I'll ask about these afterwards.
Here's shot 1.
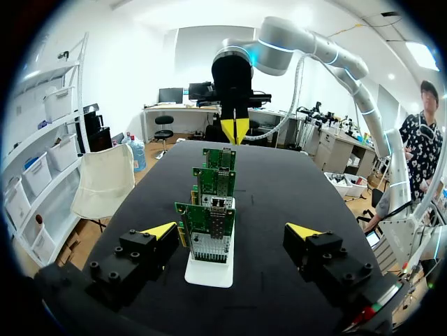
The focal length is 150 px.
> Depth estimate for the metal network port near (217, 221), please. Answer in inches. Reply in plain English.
About 5.7 inches.
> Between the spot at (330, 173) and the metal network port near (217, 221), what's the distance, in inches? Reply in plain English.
Roughly 83.6 inches in a straight line.
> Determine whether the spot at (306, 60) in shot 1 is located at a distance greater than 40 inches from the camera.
yes
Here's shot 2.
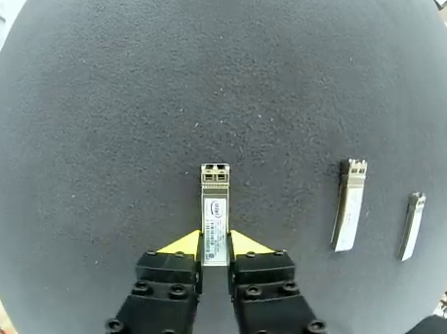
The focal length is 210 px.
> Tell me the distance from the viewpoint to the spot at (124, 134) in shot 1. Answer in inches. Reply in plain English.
About 76.8 inches from the camera.
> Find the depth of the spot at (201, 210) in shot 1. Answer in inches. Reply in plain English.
5.9 inches or so.
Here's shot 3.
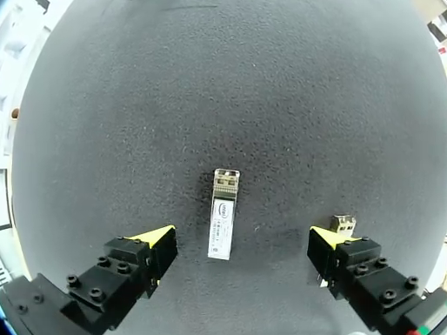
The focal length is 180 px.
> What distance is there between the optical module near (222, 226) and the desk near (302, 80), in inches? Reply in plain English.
Somewhere around 4.3 inches.
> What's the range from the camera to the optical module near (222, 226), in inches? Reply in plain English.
Approximately 4.0 inches.
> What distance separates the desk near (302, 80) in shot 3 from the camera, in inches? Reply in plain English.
Roughly 4.2 inches.
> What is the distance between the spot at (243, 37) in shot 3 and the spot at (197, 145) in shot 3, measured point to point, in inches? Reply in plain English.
I get 3.4 inches.
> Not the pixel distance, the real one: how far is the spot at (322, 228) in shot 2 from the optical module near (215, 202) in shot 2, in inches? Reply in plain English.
It's about 2.7 inches.
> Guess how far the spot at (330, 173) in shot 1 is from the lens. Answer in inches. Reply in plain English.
About 67.8 inches.
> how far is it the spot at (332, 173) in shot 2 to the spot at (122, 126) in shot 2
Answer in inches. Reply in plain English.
About 5.0 inches, straight-line.
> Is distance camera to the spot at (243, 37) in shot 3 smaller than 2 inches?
no
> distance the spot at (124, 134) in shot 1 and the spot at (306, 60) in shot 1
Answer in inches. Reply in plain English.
Close to 146.6 inches.
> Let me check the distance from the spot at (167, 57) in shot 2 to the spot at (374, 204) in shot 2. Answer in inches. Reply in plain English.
approx 6.5 inches
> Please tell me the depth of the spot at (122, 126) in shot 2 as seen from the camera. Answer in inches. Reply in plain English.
Roughly 4.2 inches from the viewpoint.
